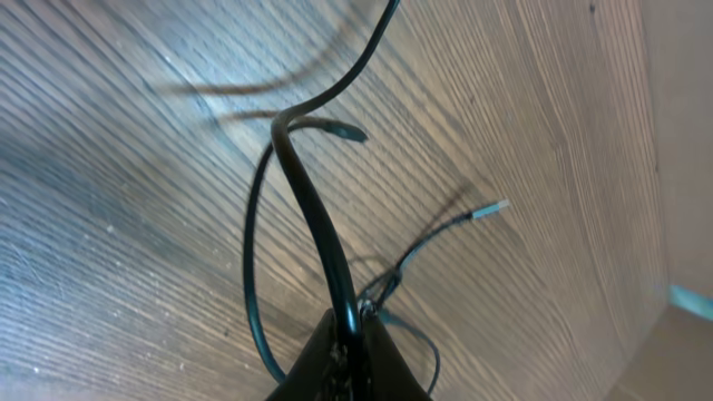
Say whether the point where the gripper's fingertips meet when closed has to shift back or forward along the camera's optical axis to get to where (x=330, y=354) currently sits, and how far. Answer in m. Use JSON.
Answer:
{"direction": "back", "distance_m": 0.027}

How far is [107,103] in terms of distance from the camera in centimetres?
16.3

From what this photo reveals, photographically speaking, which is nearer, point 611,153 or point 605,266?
point 611,153

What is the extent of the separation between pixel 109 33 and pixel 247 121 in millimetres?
70

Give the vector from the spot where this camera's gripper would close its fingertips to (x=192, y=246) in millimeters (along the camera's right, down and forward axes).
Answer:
(-92, -8, 108)

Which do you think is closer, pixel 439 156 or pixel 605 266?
pixel 439 156

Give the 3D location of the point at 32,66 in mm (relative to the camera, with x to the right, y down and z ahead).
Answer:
(-133, -55, 147)

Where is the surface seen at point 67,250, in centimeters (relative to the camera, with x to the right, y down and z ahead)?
(-13.9, 2.4, 17.2)

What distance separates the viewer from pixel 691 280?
26.43 inches

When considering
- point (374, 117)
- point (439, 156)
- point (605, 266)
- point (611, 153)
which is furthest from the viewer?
point (605, 266)

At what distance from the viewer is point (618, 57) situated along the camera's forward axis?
1.228 ft

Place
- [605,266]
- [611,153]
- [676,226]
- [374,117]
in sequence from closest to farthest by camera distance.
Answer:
[374,117] < [611,153] < [605,266] < [676,226]

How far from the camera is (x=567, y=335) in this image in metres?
0.527

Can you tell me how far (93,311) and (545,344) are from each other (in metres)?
0.521

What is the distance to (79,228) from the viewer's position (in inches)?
6.78

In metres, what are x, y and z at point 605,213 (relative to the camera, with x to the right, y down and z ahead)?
(0.323, 0.016, 0.468)

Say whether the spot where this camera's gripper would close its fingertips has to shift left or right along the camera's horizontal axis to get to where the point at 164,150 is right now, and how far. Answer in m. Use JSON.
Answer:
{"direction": "left", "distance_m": 0.096}

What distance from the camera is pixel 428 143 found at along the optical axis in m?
0.272

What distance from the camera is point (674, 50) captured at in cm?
38.4

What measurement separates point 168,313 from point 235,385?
0.078 meters

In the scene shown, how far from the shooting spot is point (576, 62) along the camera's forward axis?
1.112 ft

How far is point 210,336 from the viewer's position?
226 millimetres

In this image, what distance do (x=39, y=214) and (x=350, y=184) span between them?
0.537 ft

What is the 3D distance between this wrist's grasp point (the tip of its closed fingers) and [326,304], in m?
0.179

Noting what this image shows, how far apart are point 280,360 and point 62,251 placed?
15.3 centimetres

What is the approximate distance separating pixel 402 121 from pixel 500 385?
389 millimetres
